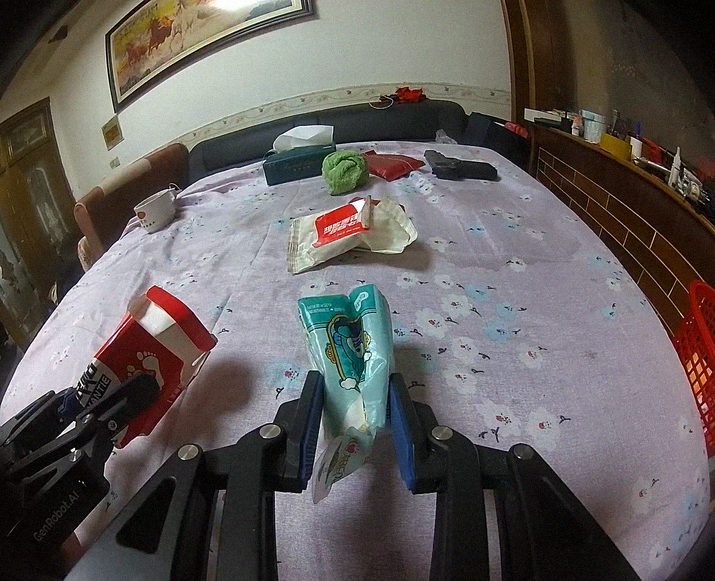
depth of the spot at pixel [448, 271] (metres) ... 0.224
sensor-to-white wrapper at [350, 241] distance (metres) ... 0.226
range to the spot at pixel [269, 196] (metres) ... 0.429
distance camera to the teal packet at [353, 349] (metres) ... 0.124
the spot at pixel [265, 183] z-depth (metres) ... 0.502
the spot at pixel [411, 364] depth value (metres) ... 0.163
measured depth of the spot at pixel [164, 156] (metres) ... 1.357
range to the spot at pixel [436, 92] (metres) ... 1.212
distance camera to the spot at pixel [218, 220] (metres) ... 0.392
